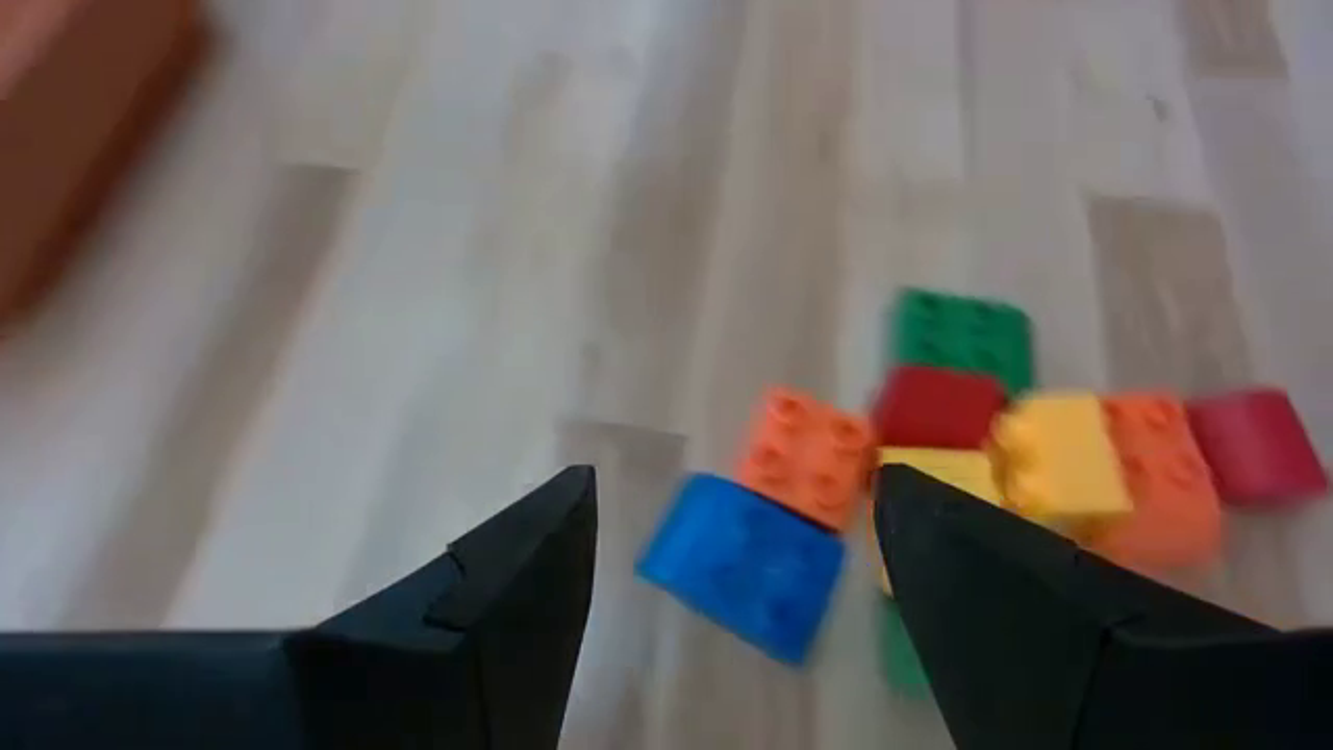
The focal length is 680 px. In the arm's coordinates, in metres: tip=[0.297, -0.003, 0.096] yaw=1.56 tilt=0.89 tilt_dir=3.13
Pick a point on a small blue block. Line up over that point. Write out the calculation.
Small blue block: at (746, 563)
Spot straight below the gripper: (714, 598)
Error right in the picture ≈ 0.008 m
Error up in the picture ≈ 0.008 m
Picture right, in the arm's axes = (cos(yaw), sin(yaw)) = (cos(1.56), sin(1.56)) = (0.011, 1.000)
Picture up, in the arm's axes = (-sin(yaw), cos(yaw)) = (-1.000, 0.011)
Move = error right · picture right + error up · picture up = 0.008 · (0.011, 1.000) + 0.008 · (-1.000, 0.011) = (-0.008, 0.008) m
Goal = tip + move = (0.297, -0.003) + (-0.008, 0.008) = (0.289, 0.005) m
Distance to move = √((-0.008)² + 0.008²) = 0.011 m
Already lined up (within 0.02 m)? 0.011 < 0.02, so yes
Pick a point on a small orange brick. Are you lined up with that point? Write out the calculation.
Small orange brick: at (802, 467)
Spot straight below the gripper: (714, 598)
Error right in the picture ≈ 0.026 m
Error up in the picture ≈ 0.035 m
Picture right, in the arm's axes = (cos(yaw), sin(yaw)) = (cos(1.56), sin(1.56)) = (0.011, 1.000)
Picture up, in the arm's axes = (-sin(yaw), cos(yaw)) = (-1.000, 0.011)
Move = error right · picture right + error up · picture up = 0.026 · (0.011, 1.000) + 0.035 · (-1.000, 0.011) = (-0.035, 0.026) m
Goal = tip + move = (0.297, -0.003) + (-0.035, 0.026) = (0.262, 0.023) m
Distance to move = √((-0.035)² + 0.026²) = 0.044 m
Lined up (within 0.02 m)? 0.044 ≥ 0.02, so no
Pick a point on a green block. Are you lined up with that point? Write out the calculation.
Green block: at (961, 332)
Spot straight below the gripper: (714, 598)
Error right in the picture ≈ 0.075 m
Error up in the picture ≈ 0.075 m
Picture right, in the arm's axes = (cos(yaw), sin(yaw)) = (cos(1.56), sin(1.56)) = (0.011, 1.000)
Picture up, in the arm's axes = (-sin(yaw), cos(yaw)) = (-1.000, 0.011)
Move = error right · picture right + error up · picture up = 0.075 · (0.011, 1.000) + 0.075 · (-1.000, 0.011) = (-0.074, 0.076) m
Goal = tip + move = (0.297, -0.003) + (-0.074, 0.076) = (0.223, 0.073) m
Distance to move = √((-0.074)² + 0.076²) = 0.106 m
Lined up (within 0.02 m)? 0.106 ≥ 0.02, so no
